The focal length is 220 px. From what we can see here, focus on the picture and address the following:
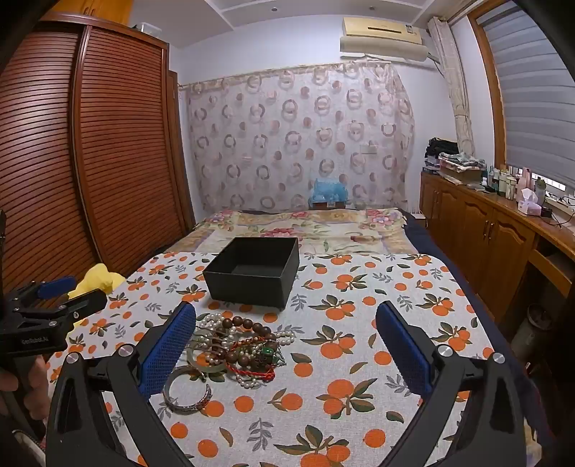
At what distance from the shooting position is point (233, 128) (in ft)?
6.548

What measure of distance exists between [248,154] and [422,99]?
190.6 cm

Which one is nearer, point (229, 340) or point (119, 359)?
point (119, 359)

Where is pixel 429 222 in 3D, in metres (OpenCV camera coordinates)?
(1.389, -0.197, 1.818)

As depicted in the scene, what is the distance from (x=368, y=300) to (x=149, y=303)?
37.9 cm

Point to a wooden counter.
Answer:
[503, 230]

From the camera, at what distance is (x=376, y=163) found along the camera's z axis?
1930mm

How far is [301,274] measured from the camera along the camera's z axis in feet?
1.299

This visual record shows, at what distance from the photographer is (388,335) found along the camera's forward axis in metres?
0.088

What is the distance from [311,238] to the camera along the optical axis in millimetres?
1209

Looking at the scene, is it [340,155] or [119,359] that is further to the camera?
[340,155]

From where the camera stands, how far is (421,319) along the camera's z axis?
0.842 ft

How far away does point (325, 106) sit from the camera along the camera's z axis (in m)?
1.807

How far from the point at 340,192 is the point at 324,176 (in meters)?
0.235

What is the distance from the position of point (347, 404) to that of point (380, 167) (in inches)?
84.55

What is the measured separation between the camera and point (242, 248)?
431 millimetres

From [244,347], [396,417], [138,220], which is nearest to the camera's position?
[396,417]

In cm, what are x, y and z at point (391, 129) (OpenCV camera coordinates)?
(100.6, -108.4, 175.2)
